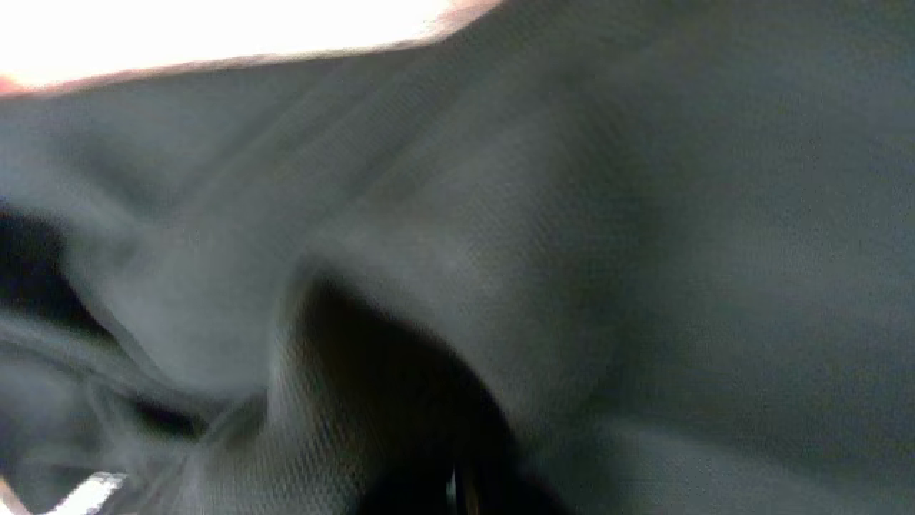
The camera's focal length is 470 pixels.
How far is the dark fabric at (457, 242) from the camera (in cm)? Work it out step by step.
True size ≈ 7.7 cm
Edges: (457, 35), (457, 465)
Size in the image = 465 - 35 = 430 px
Distance from the camera = focal length · true size / size in the image = 470 · 7.7 / 430 = 8.4 cm
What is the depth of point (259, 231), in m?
0.125
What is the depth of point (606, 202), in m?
0.087
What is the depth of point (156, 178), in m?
0.135
